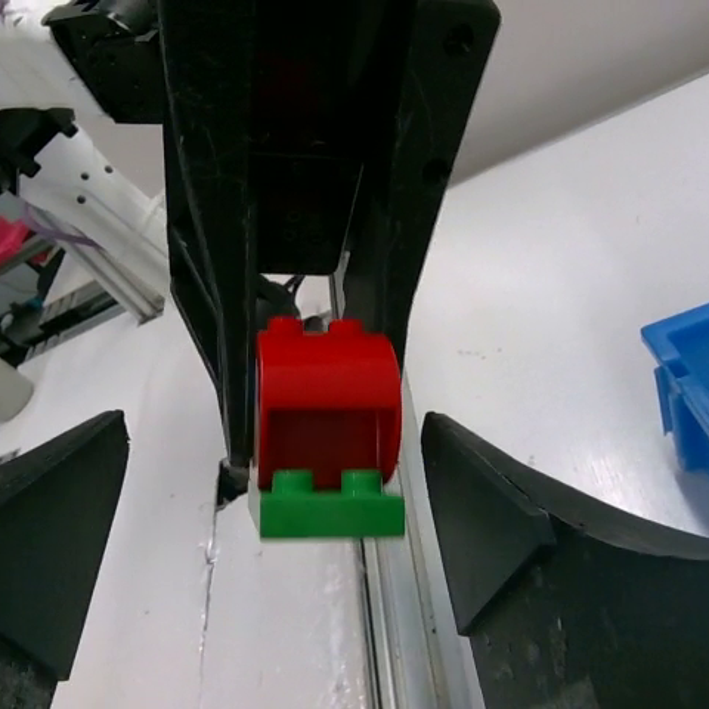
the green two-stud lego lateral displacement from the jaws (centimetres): right 0.6
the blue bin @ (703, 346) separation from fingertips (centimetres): 31.9
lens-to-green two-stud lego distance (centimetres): 12.1
